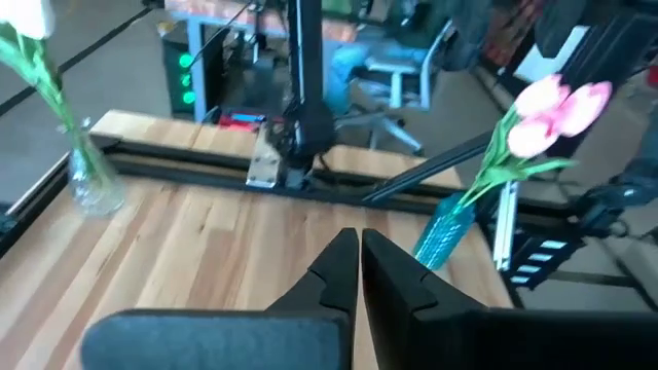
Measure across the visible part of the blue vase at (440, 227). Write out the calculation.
Actual span: about 5.2 cm
Opposite edges: (429, 220), (459, 241)
Span in pixels = sqrt((459 - 429)^2 + (241 - 220)^2) = 37 px
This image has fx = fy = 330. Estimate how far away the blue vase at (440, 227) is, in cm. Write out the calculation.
Distance = focal length * actual span / span in pixels = 330 * 5.2 / 37 = 46.4 cm
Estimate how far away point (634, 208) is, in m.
0.61
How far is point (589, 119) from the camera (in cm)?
31.0
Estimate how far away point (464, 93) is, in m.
3.38
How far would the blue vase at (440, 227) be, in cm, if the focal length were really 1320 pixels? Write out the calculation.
Distance = focal length * actual span / span in pixels = 1320 * 5.2 / 37 = 185.5 cm
